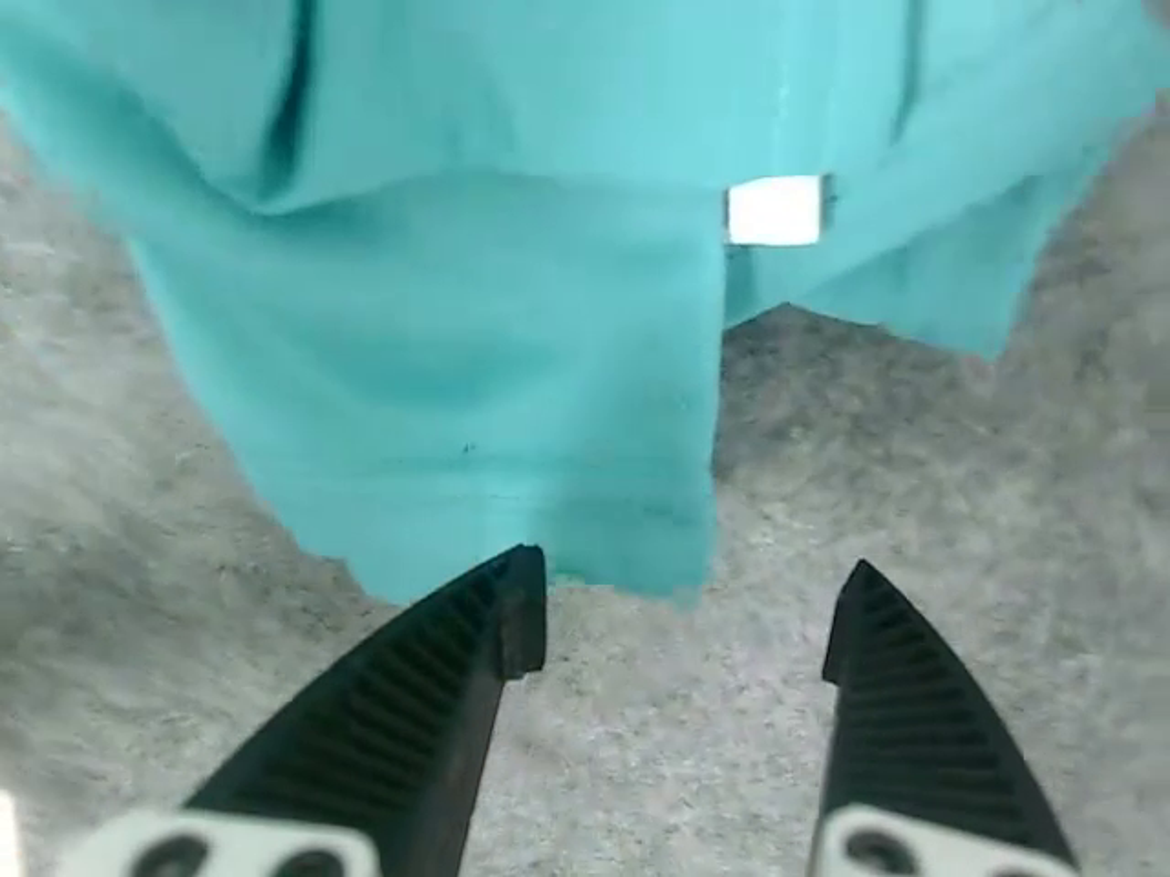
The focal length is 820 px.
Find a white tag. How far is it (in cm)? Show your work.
Location: (774, 211)
Edges: (726, 211), (821, 211)
Apparent size = 821 − 726 = 95 px
Real size ≈ 1.4 cm
Depth = focal length × real size ÷ apparent size = 820 × 1.4 ÷ 95 = 12.1 cm
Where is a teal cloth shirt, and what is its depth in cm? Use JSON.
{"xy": [445, 284], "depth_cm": 12.8}
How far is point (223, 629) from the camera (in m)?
0.17
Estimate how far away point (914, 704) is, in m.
0.09
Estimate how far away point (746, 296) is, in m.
0.14
